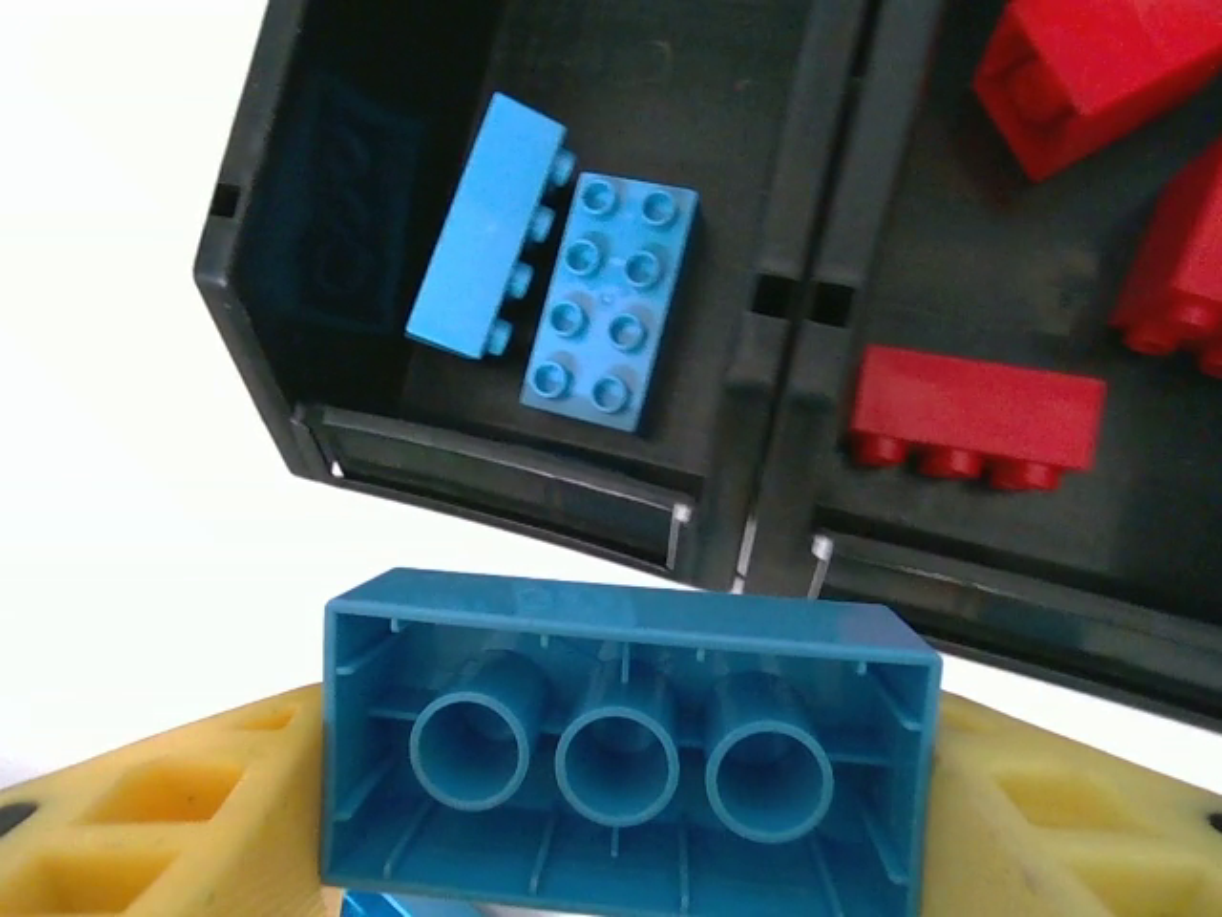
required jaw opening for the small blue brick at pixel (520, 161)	0.8 in.
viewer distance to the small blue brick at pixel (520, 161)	7.4 in.
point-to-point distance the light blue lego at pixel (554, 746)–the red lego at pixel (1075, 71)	6.8 in.
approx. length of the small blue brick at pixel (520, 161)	2.5 in.
